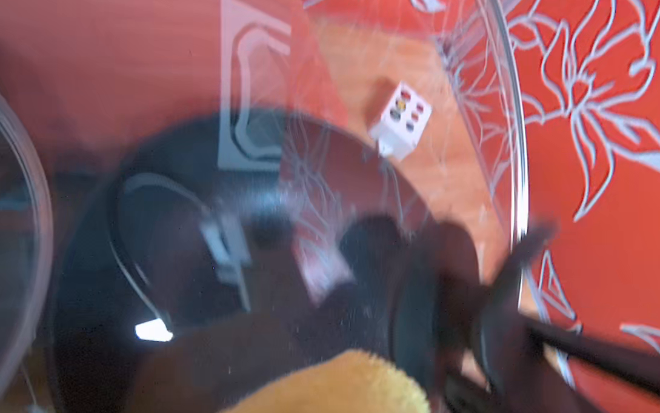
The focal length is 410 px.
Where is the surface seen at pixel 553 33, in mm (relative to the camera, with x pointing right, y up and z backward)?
(347, 253, -582)

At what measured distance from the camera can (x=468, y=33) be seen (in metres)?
0.689

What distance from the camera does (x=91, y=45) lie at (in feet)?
1.169

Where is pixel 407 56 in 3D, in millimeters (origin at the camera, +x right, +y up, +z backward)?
(128, 225, -644)

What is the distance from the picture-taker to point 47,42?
34.4cm

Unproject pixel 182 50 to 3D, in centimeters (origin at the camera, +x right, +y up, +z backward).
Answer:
(-12.3, 12.7, -39.1)

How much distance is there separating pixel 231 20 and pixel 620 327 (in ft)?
2.069

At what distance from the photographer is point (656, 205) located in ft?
1.552

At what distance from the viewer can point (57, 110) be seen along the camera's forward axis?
328 mm

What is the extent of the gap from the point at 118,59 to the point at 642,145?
0.597 meters

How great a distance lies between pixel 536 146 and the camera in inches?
24.69

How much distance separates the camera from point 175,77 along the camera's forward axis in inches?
14.87

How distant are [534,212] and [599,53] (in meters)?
0.248

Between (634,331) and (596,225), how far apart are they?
6.02 inches

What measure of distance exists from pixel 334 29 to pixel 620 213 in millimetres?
478

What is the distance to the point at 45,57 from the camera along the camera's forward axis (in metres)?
0.339

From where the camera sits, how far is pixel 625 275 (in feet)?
1.697

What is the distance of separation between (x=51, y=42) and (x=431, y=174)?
0.412 m
